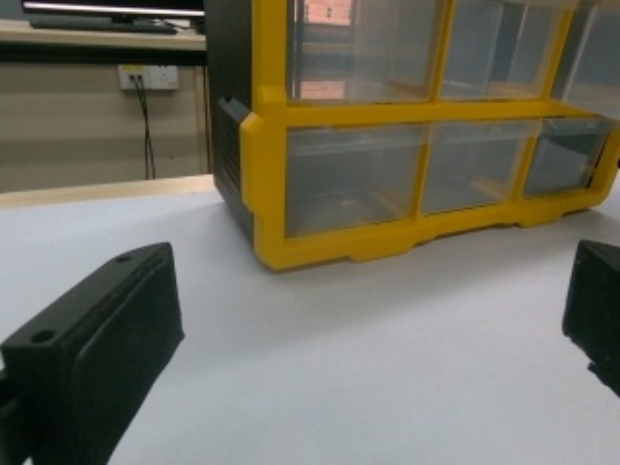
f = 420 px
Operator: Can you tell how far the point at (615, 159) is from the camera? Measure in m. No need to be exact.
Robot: 0.42
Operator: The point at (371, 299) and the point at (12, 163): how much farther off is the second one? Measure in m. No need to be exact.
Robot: 1.19
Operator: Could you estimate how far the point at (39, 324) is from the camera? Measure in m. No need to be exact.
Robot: 0.07
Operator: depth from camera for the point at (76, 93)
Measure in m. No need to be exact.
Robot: 1.45
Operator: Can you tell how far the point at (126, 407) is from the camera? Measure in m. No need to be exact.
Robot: 0.07
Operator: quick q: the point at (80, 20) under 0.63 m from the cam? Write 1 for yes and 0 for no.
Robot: 0
